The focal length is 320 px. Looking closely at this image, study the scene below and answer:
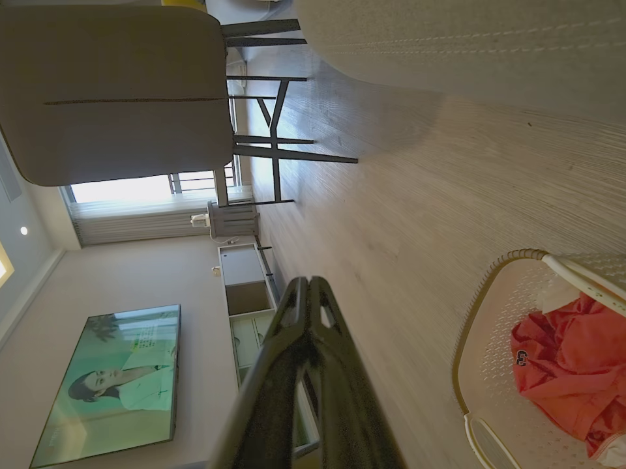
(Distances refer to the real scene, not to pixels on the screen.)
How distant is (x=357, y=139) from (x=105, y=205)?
384.6 cm

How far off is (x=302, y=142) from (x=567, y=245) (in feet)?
4.246

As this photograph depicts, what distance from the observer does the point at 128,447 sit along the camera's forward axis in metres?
1.819

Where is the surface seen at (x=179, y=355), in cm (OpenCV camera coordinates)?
(-104.0, 95.1, 248.9)

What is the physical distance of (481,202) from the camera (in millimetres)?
618

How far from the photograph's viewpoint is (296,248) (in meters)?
2.257

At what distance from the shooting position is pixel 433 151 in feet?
2.443

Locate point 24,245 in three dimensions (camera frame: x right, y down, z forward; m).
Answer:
(-2.968, 0.118, 3.188)

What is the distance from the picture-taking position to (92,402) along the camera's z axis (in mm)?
2054

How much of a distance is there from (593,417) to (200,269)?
3.591m

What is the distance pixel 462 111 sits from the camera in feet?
2.113

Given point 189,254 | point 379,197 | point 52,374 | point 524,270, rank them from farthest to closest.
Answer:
point 189,254
point 52,374
point 379,197
point 524,270

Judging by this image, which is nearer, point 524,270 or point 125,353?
point 524,270

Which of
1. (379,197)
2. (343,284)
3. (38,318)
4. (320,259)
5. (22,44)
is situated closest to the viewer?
(22,44)

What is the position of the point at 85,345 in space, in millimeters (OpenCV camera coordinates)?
(-1779, 872, 2458)

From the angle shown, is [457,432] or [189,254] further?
[189,254]

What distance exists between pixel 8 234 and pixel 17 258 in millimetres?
266

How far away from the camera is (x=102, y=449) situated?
1797mm

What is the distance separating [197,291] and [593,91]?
338.0 cm

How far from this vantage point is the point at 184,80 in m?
0.839

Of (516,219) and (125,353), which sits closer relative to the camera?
(516,219)

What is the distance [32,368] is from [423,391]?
2.880 meters

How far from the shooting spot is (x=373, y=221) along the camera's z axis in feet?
3.500
